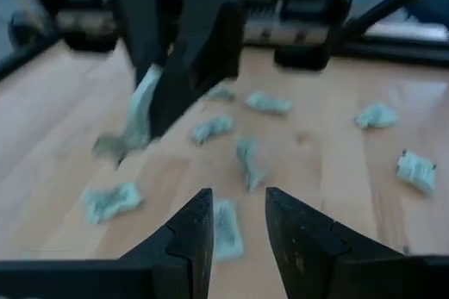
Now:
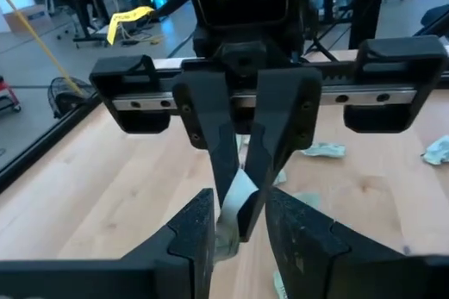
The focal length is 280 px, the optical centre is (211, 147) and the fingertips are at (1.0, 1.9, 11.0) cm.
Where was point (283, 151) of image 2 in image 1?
[209, 75]
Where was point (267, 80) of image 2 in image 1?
[192, 0]
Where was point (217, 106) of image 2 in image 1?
[146, 22]
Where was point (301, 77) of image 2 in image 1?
[223, 1]
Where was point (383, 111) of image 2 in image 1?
[305, 58]
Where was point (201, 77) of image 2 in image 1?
out of view
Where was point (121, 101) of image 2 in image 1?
[64, 15]
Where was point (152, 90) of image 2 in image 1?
[95, 8]
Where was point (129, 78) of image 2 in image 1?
out of view
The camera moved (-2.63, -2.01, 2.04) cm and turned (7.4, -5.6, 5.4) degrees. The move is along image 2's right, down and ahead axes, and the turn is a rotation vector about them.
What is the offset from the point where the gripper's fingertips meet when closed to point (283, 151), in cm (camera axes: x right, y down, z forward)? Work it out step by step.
Match in image 1: (209, 75)
Lens distortion: small
Corrected for the turn = (209, 75) rotated by (-7.4, 5.6, -5.4) degrees = (231, 112)
Parallax in x = 231 - 283 = -52 px
Pixels from centre = 231 - 211 = 20 px
Depth = (focal length * move right - pixels from centre * move ahead) / parallax = (280 * (-2.63) - 20 * 2.04) / (-52) = (-736.4 - 40.8) / (-52) = -777.2 / (-52) = 14.9 cm
Right of the camera = (x - centre x) * depth / focal length = (283 - 211) * 14.9 / 280 = 3.8 cm
Down from the camera = (y - centre y) * depth / focal length = (151 - 147) * 14.9 / 280 = 0.2 cm
From the fingertips = (right, down, depth) - fingertips = (3.8, 0.2, 14.9) - (1.0, 1.9, 11.0) = (2.8, -1.7, 3.9) cm
If I closed now, would that point be between the fingertips? no
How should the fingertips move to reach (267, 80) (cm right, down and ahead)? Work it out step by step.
Match in image 1: (192, 0)
Lens distortion: small
Corrected for the turn = (192, 0) rotated by (-7.4, 5.6, -5.4) degrees = (208, 45)
Parallax in x = 208 - 267 = -59 px
Pixels from centre = 208 - 211 = -3 px
Depth = (focal length * move right - pixels from centre * move ahead) / parallax = (280 * (-2.63) - (-3) * 2.04) / (-59) = (-736.4 - (-6.12)) / (-59) = -730.28 / (-59) = 12.4 cm
Right of the camera = (x - centre x) * depth / focal length = (267 - 211) * 12.4 / 280 = 2.5 cm
Down from the camera = (y - centre y) * depth / focal length = (80 - 147) * 12.4 / 280 = -3.0 cm
From the fingertips = (right, down, depth) - fingertips = (2.5, -3.0, 12.4) - (1.0, 1.9, 11.0) = (1.5, -4.9, 1.4) cm
If I closed now, would that point be between the fingertips? no
